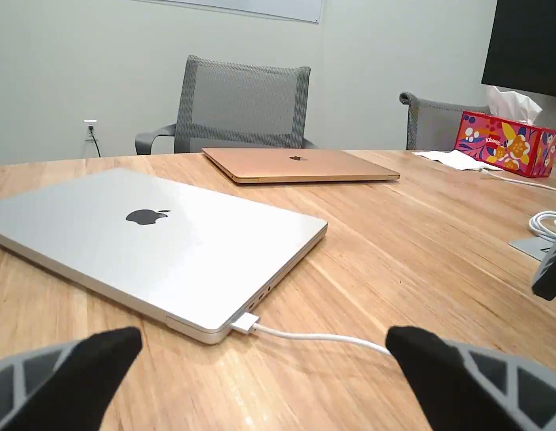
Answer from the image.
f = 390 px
### Say which is nearer to the lens: the connector at (245, 325) or the surface at (88, 119).
the connector at (245, 325)

### Camera distance of the surface at (88, 279)?
0.268 meters

### Estimate the distance between the camera and the surface at (86, 232).
0.331 meters

### distance from camera to the surface at (260, 6)?
2.313 meters

### Estimate how far the surface at (88, 279) lies from the connector at (245, 325) in the physical scene.
0.122 meters

